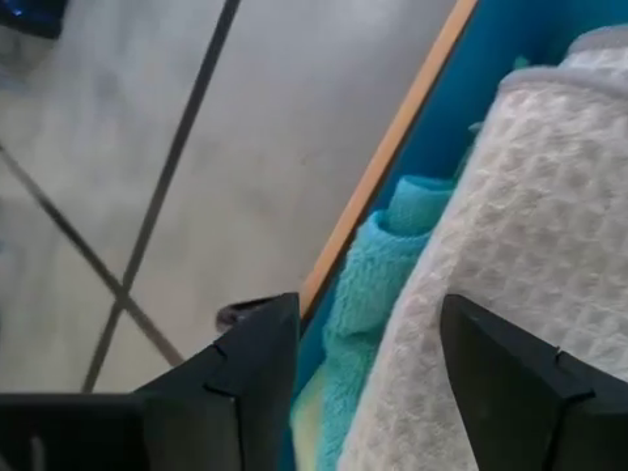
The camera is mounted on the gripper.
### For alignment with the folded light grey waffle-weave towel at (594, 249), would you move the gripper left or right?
Right

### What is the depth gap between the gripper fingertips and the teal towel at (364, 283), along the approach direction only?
Approximately 3.8 cm

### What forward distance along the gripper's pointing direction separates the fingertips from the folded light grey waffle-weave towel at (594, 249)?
Approximately 0.5 cm

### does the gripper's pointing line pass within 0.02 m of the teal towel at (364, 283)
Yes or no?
Yes

